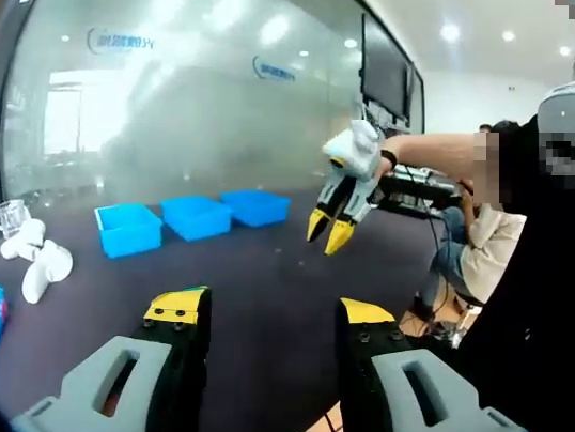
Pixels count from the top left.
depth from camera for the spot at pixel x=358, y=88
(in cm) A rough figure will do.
approx. 136 centimetres
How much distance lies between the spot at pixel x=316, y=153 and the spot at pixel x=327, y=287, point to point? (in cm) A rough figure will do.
approx. 98 centimetres
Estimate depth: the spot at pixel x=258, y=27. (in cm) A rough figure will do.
approx. 70 centimetres
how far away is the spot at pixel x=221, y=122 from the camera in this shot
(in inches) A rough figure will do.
approx. 29 inches
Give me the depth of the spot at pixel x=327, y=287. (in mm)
approx. 312 millimetres
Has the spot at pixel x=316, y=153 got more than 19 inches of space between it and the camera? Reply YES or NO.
YES
